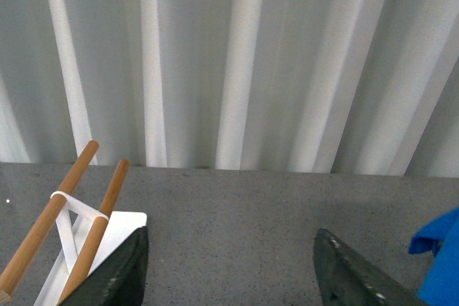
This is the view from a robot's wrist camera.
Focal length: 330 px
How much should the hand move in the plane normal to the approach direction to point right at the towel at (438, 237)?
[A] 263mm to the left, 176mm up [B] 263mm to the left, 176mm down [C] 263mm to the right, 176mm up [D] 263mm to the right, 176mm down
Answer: D
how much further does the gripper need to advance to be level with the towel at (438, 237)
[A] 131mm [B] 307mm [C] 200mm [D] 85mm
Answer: C
